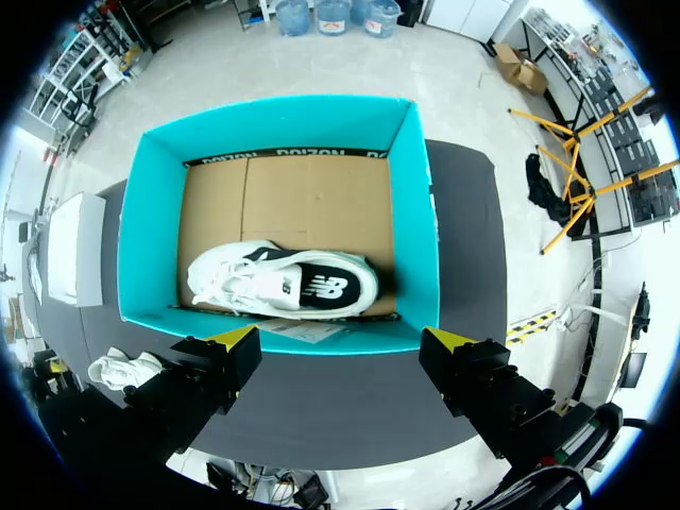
Find the distance between the spot at (523, 219) and the spot at (177, 328). [centimetres]
around 178.6 cm
Camera-to-spot at (447, 233) range, in centimetres?
around 36.6 cm
depth of the spot at (523, 219)
[centimetres]
around 118.5 cm
Which of the spot at (270, 311) and the spot at (328, 381) is at the greater distance from the camera?
the spot at (328, 381)
Tell me which of the spot at (177, 328) and the spot at (512, 216) is more distant from the lens.
the spot at (512, 216)
Tell me the distance between the spot at (512, 216) and the spot at (270, 311). [centimetres]
around 157.0 cm
Please estimate how far the spot at (447, 233) lies from the spot at (328, 381). [centimetres]
around 33.2 cm
the spot at (306, 140) further than 20 cm from cam
yes
